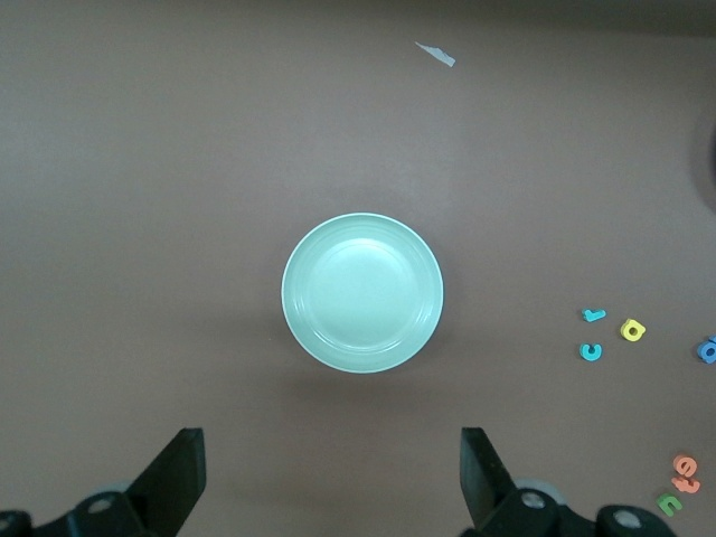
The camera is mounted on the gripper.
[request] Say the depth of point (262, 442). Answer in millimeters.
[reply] Approximately 574 mm
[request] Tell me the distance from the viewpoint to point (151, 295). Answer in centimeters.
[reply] Approximately 56.2 cm
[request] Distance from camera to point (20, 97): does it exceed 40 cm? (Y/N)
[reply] Y
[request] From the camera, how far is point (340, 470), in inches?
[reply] Approximately 22.6 in
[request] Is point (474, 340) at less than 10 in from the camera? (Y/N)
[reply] N
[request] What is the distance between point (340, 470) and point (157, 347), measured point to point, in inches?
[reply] Approximately 11.5 in
